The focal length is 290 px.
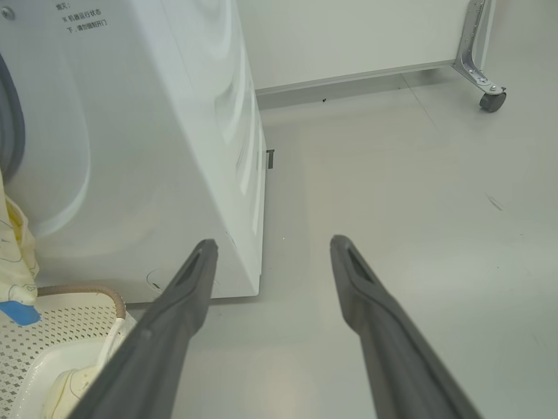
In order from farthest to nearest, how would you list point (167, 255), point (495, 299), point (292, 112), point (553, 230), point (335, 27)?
1. point (292, 112)
2. point (335, 27)
3. point (553, 230)
4. point (495, 299)
5. point (167, 255)

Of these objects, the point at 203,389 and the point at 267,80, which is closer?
the point at 203,389

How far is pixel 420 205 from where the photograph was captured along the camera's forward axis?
0.587 meters

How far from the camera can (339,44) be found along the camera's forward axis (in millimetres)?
764

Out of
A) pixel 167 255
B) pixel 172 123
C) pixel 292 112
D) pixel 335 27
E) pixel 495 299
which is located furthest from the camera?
pixel 292 112

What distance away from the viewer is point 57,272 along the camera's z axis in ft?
1.343

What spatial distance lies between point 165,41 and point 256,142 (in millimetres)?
383

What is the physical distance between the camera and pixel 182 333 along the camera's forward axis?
0.075 m

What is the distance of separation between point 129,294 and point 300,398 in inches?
12.17

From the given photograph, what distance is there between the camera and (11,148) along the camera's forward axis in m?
0.267

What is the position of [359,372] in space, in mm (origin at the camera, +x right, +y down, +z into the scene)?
(112, 228, 402)

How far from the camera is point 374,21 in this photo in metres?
0.730

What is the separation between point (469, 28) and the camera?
75.8cm

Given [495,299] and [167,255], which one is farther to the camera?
[495,299]

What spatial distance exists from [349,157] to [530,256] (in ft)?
1.326

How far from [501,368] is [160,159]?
50.1 centimetres

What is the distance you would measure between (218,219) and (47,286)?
301 millimetres

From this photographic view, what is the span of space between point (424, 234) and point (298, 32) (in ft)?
1.907

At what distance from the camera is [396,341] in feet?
0.222

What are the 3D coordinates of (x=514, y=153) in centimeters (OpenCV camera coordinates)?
(53.2, -12.7, 64.5)

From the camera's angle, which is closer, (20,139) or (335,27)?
(20,139)

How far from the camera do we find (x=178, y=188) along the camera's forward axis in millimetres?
285

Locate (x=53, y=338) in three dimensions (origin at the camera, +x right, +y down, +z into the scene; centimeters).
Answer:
(-38.0, 21.7, 46.7)
